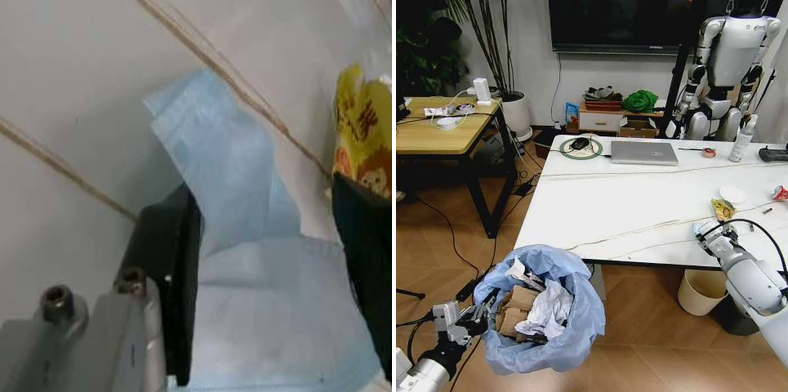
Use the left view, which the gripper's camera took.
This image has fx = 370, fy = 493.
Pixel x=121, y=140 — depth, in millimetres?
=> I'd say 145 millimetres.
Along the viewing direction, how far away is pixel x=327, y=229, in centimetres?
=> Somewhere near 22.9 centimetres.
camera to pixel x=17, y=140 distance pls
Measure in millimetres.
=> 120 millimetres, roughly.
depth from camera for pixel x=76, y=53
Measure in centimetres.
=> Estimated at 14.2 centimetres.
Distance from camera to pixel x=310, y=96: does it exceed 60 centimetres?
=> No.
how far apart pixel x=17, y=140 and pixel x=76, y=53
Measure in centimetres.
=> Around 3.6 centimetres, point to point.
